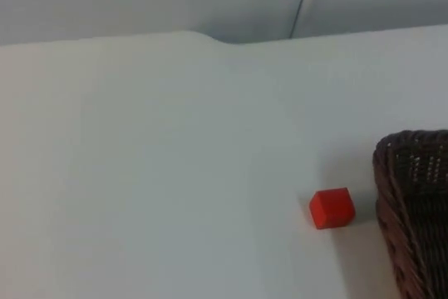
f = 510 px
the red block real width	3.9 centimeters
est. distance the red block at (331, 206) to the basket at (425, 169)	10.1 centimeters
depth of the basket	47.6 centimeters
